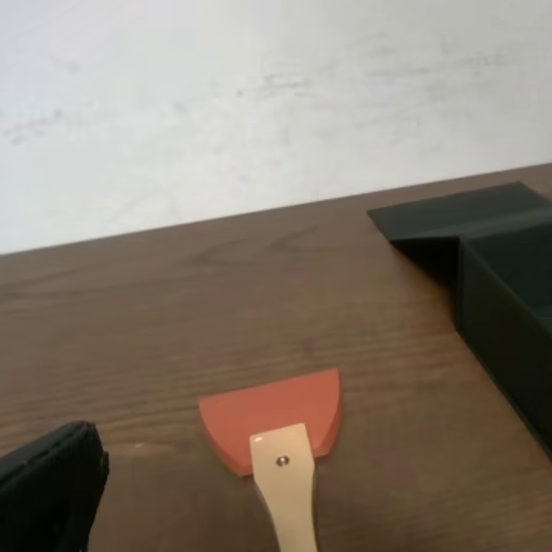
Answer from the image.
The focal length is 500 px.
Is the separation between the wooden handle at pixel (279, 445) and the tool tip below 10 in?
yes
